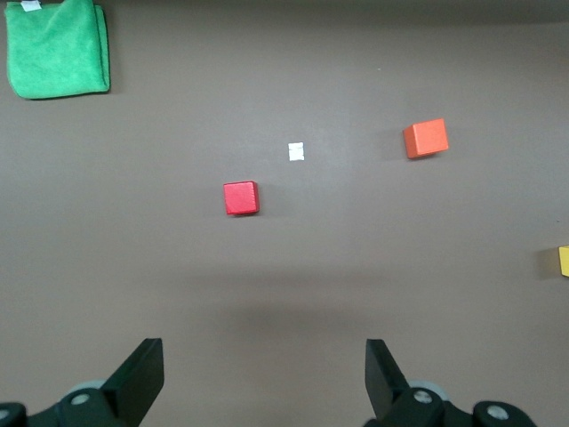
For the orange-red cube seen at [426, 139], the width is 6 centimeters.
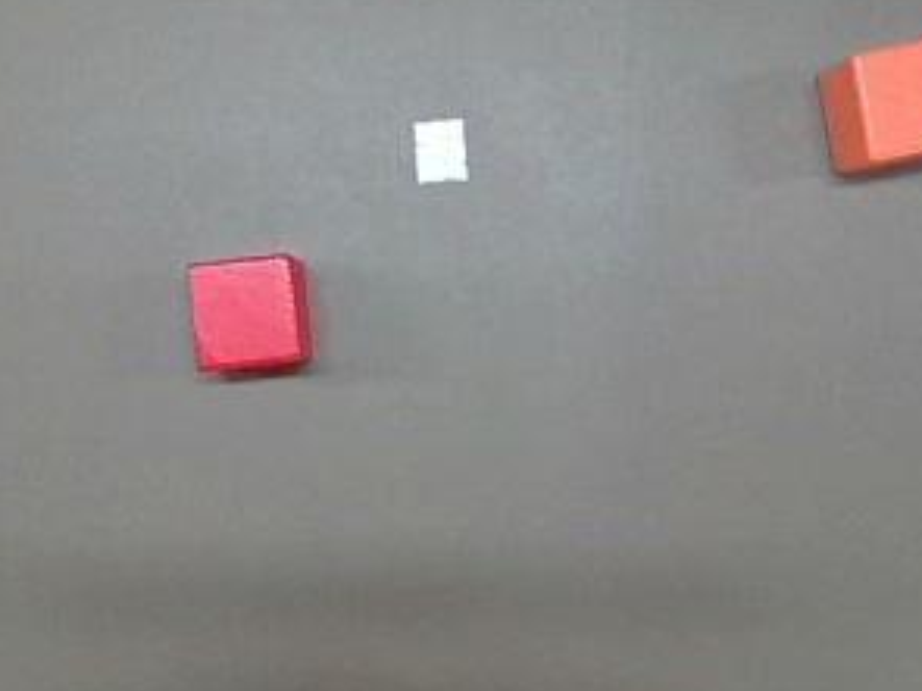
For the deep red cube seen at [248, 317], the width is 5 centimeters.
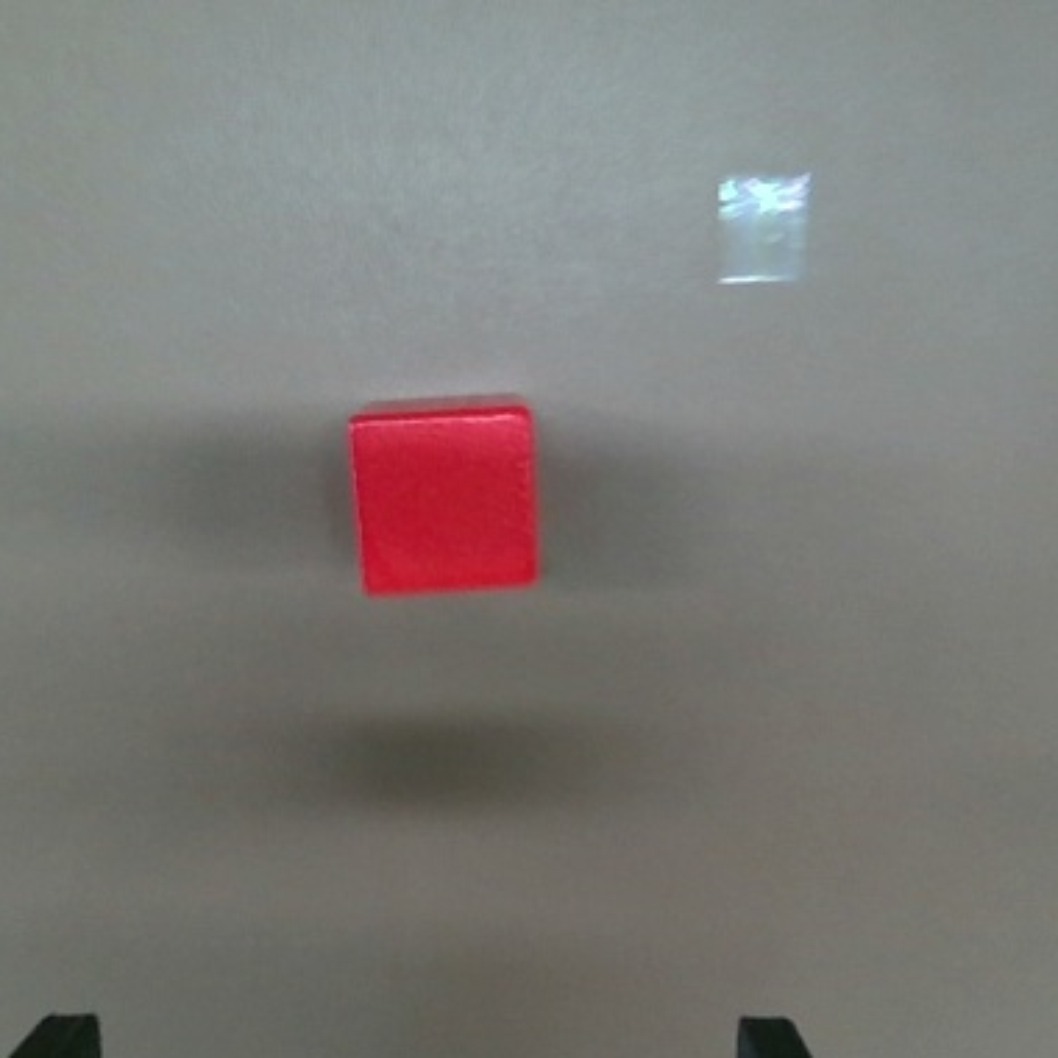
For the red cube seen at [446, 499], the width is 5 centimeters.
